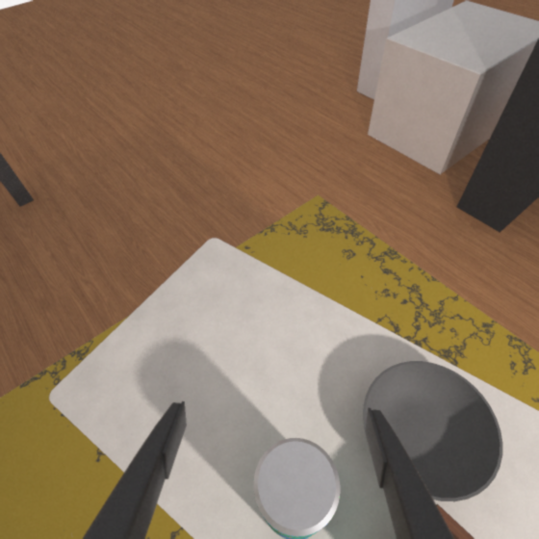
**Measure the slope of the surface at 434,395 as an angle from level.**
approximately 34 degrees

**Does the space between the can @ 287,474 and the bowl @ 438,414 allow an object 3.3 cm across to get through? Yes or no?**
yes

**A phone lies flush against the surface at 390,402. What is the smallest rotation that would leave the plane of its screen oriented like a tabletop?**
approximately 31 degrees

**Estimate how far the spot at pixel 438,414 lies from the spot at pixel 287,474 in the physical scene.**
approximately 22.5 cm

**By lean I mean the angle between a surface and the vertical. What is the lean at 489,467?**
approximately 25 degrees

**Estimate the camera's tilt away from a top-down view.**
approximately 37 degrees

